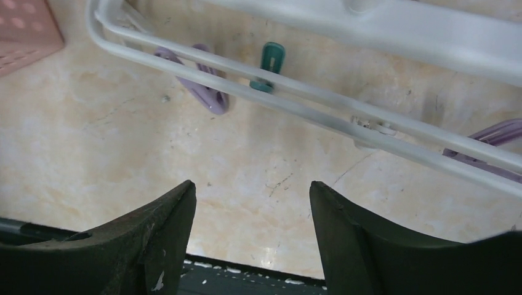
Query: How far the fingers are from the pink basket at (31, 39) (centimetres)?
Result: 21.8 centimetres
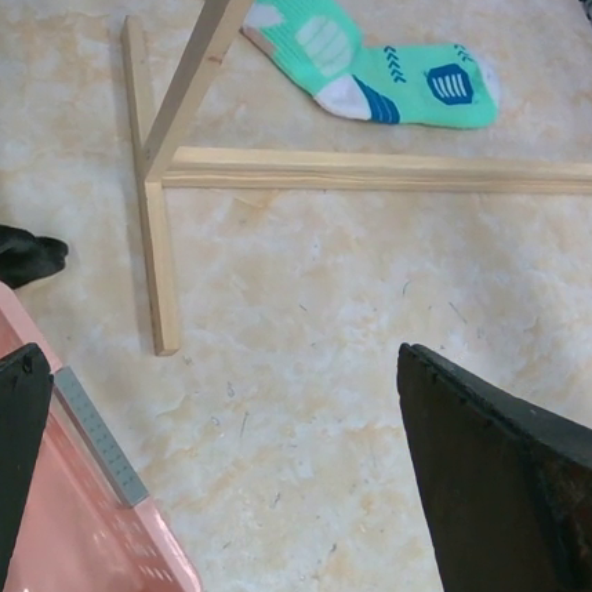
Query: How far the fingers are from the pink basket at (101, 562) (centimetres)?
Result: 27.2 centimetres
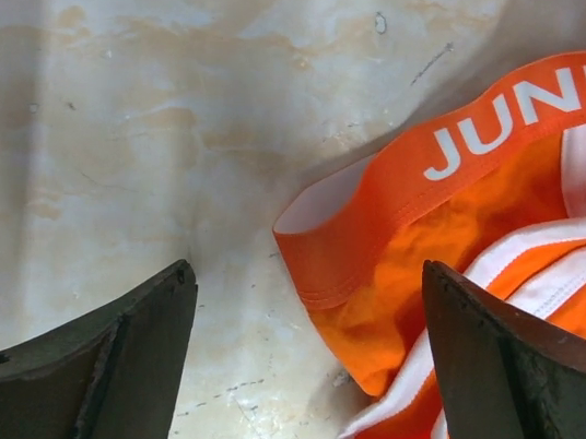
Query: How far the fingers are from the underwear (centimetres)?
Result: 10.5 centimetres
